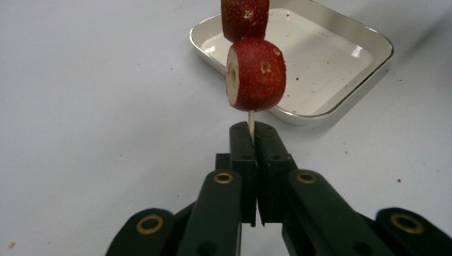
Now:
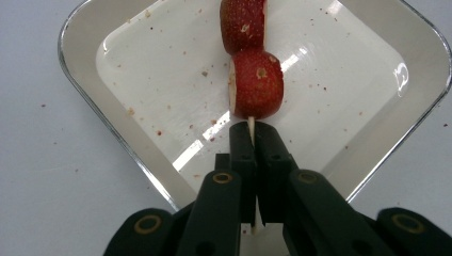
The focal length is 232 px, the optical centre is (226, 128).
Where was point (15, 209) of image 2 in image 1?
[159, 112]
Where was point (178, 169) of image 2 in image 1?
hidden
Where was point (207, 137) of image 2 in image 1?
hidden
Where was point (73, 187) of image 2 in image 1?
[191, 103]
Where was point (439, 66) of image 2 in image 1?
[386, 48]
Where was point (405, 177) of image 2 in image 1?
[384, 102]
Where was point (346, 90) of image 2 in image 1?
[340, 63]
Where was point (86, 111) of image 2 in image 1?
[196, 71]
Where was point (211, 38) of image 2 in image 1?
hidden
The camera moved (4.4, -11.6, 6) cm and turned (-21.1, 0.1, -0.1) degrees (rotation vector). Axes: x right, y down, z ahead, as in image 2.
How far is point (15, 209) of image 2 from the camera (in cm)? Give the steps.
Match in image 1: (159, 112)
Lens distortion: small
With the camera's turn undone = (159, 112) rotated by (21.1, -0.1, 0.1) degrees = (152, 19)
Parallax in y = 19 - 209 = -190 px
Pixels from centre = 19 - 128 = -109 px
Depth = (focal length * move down - pixels from centre * move ahead) / parallax = (232 * (-11.6) - (-109) * 6) / (-190) = (-2691.2 - (-654)) / (-190) = -2037.2 / (-190) = 10.7 cm
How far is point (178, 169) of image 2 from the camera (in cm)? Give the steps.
Match in image 1: hidden, so can't triangulate
Depth ≈ 11.0 cm
